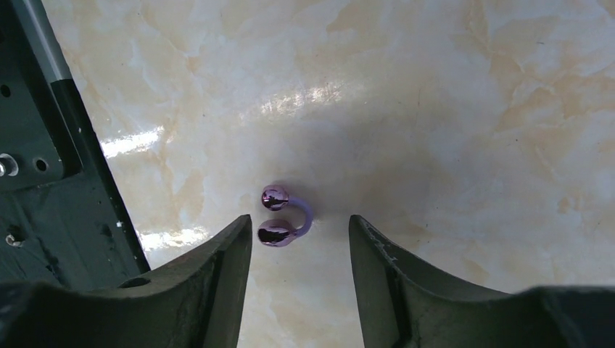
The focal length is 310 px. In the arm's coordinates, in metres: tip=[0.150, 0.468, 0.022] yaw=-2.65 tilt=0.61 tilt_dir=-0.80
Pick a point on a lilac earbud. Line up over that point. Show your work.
Lilac earbud: pixel (278, 233)
Where the gripper would land: (301, 215)
Error right in the picture ~ -0.008 m
Error up in the picture ~ -0.005 m
Picture right, in the arm's axes = (cos(yaw), sin(yaw)) = (cos(-2.65), sin(-2.65)) = (-0.882, -0.472)
Picture up, in the arm's axes = (-sin(yaw), cos(yaw)) = (0.472, -0.882)
Move = error right * picture right + error up * picture up = -0.008 * (-0.882, -0.472) + (-0.005) * (0.472, -0.882) = (0.005, 0.008) m
Goal = tip + move = (0.150, 0.468) + (0.005, 0.008) = (0.155, 0.476) m
Length of the move = sqrt(0.005**2 + 0.008**2) = 0.009 m
Already lined up (within 0.02 m)? 0.009 < 0.02, so yes
